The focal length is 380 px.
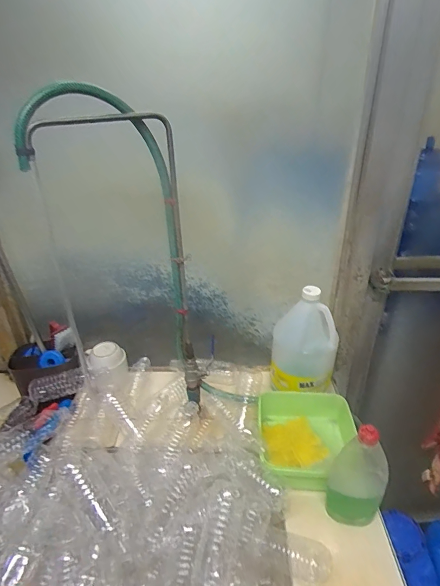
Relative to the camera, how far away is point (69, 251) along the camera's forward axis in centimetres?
88.3

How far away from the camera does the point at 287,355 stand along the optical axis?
2.853 feet

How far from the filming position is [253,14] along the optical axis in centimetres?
91.8

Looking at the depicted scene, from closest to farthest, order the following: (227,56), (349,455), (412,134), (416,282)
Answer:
1. (349,455)
2. (412,134)
3. (416,282)
4. (227,56)

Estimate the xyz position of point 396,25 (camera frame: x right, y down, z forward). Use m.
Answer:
(0.296, -0.449, 0.634)

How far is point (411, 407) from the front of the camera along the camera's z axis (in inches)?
45.05

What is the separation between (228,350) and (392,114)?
0.646 m

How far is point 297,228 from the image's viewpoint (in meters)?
0.881

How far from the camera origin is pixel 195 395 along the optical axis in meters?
0.887

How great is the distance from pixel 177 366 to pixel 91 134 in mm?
638

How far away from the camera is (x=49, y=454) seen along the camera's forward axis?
78.7 centimetres

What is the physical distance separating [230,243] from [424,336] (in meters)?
0.616

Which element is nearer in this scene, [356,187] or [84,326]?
[356,187]

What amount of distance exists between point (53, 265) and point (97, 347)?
229 millimetres

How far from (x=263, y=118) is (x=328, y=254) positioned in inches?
19.20

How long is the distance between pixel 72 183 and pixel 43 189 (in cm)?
6.3

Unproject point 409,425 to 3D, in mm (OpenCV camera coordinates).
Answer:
(584, 410, 1164)

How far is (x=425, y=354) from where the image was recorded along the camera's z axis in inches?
42.46

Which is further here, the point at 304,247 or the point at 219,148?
the point at 219,148

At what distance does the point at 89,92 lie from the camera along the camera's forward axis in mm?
529

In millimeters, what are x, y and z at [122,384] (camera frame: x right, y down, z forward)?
(-241, 227, 937)

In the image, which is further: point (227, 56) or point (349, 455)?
point (227, 56)

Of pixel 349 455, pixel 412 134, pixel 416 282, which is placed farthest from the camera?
pixel 416 282
